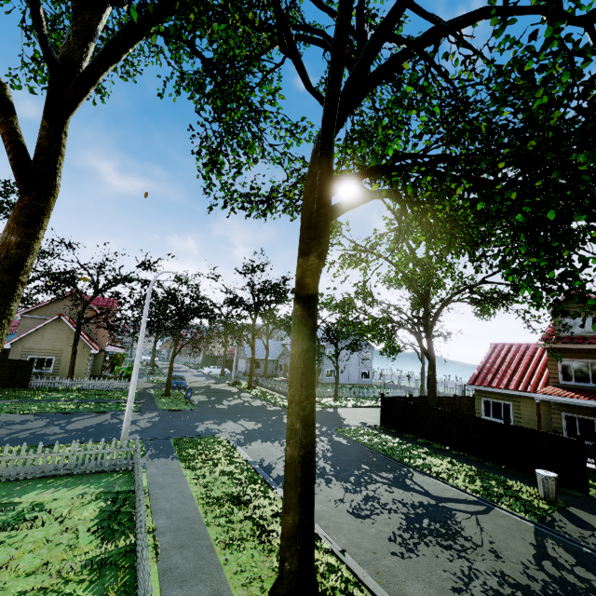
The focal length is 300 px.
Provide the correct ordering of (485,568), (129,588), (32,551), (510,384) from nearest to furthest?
(129,588) < (32,551) < (485,568) < (510,384)

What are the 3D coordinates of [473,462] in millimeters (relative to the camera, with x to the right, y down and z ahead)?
(8900, 8334, 15109)

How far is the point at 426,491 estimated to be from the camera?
1155cm

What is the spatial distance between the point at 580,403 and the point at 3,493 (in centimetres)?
2354

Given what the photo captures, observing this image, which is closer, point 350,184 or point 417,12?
point 350,184

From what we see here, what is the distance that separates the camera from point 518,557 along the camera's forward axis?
7895 millimetres

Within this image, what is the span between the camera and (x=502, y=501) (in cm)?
1108

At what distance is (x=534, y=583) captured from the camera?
22.8ft

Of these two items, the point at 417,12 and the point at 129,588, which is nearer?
the point at 129,588

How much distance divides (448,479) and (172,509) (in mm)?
11097

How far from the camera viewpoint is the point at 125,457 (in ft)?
40.3

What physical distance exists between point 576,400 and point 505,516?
8739 millimetres

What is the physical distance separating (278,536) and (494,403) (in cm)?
1932

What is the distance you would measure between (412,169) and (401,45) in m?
5.25

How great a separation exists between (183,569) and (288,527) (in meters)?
2.50

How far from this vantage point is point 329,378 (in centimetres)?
4609

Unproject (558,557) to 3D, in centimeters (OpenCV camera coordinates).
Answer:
(701, 699, 803)

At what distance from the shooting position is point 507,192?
17.3ft

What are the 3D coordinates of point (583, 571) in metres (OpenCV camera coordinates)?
(7.22, 6.92, 7.54)

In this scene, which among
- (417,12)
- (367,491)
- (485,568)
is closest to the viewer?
(485,568)

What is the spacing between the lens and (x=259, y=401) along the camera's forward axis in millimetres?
28547

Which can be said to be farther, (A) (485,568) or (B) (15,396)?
(B) (15,396)

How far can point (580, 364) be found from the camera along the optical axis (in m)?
16.6
